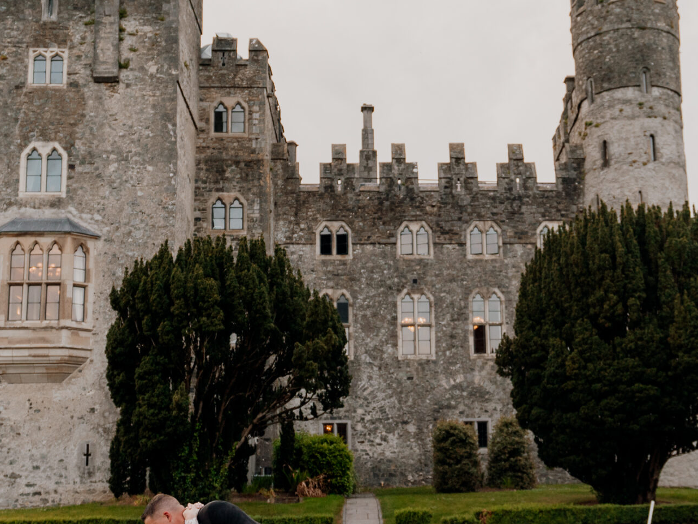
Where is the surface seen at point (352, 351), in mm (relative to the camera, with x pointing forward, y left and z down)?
(34040, -149, 3674)

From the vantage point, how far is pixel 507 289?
34776mm

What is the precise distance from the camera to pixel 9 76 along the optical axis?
27.8m

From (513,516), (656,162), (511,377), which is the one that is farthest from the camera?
(656,162)

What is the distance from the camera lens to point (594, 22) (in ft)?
113

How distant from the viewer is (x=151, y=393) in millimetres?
20963

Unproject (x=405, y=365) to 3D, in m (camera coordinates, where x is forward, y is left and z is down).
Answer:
(34.06, -2.30, 4.24)

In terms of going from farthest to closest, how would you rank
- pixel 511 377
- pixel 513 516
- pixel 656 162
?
pixel 656 162 → pixel 511 377 → pixel 513 516

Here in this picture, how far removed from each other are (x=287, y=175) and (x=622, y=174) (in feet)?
44.4

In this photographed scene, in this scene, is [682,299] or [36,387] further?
[36,387]

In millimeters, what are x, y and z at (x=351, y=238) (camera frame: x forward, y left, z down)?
(35172, -109, -952)

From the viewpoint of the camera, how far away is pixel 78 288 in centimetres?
2586

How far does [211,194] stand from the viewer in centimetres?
3264

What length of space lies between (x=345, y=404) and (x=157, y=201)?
1180cm

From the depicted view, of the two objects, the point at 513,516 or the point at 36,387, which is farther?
the point at 36,387

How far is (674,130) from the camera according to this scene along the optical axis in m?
33.1

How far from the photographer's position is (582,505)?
2119cm

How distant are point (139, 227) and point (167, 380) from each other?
699 cm

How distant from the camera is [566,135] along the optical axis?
1494 inches

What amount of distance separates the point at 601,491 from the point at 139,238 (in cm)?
1584

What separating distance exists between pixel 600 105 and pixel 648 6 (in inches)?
165

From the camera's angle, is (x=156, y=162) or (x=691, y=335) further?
(x=156, y=162)

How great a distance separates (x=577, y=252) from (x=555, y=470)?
13.1m
